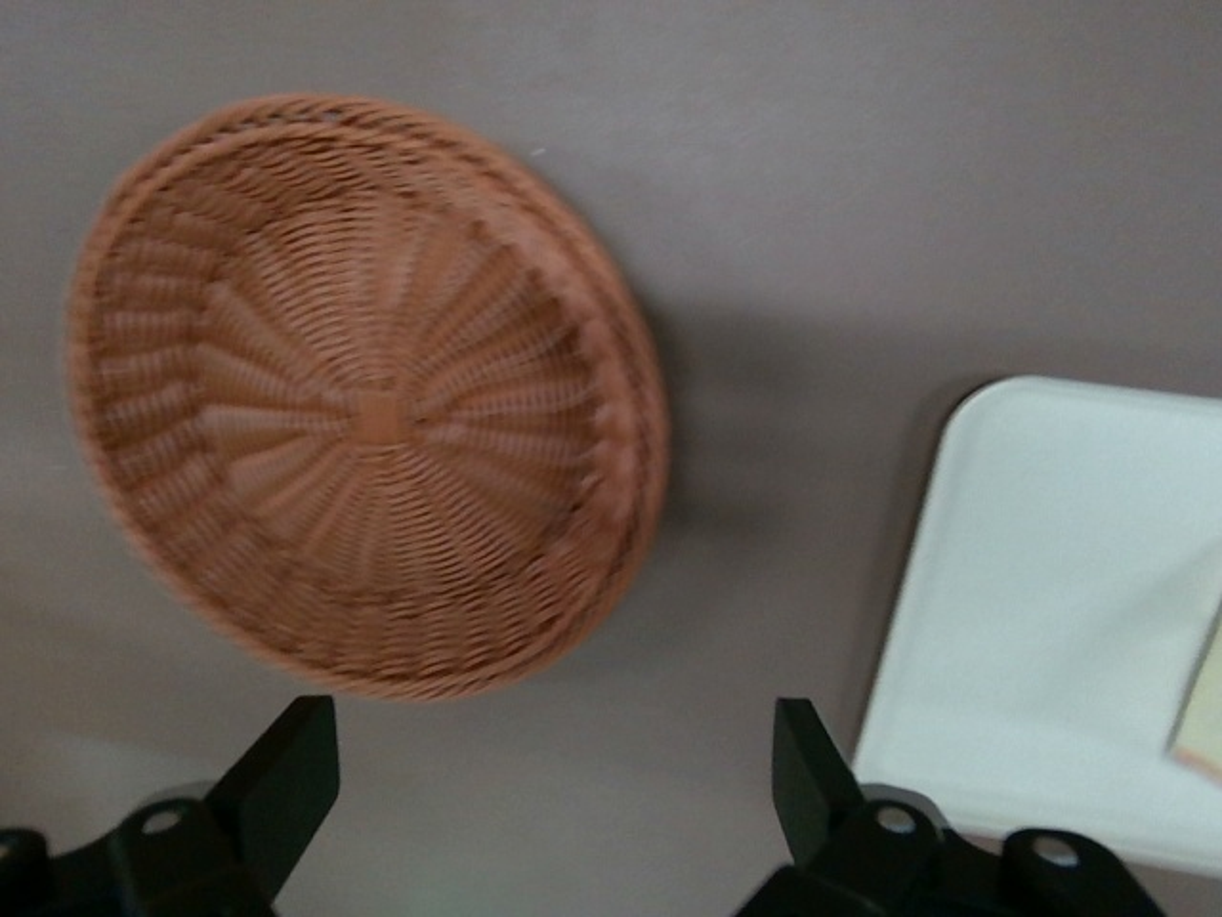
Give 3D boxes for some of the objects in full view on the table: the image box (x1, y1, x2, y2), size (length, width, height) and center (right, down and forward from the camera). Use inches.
- brown wicker basket: [69, 96, 668, 699]; [11.1, 11.0, 2.4]; [-4.5, -0.7, 14.6] in

